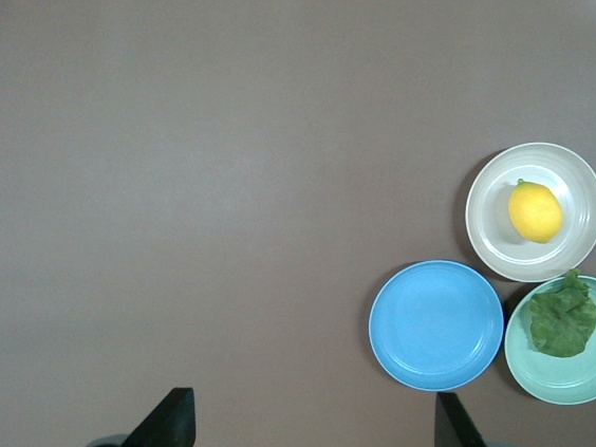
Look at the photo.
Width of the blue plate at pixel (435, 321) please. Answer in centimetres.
19.5 cm
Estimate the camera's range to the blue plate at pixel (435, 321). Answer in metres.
0.617 m
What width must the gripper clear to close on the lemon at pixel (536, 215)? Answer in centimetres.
7.1 cm
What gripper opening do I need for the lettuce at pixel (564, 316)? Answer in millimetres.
103 mm
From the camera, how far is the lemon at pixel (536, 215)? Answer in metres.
0.536 m
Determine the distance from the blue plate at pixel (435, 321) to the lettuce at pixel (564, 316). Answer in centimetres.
19.2 cm
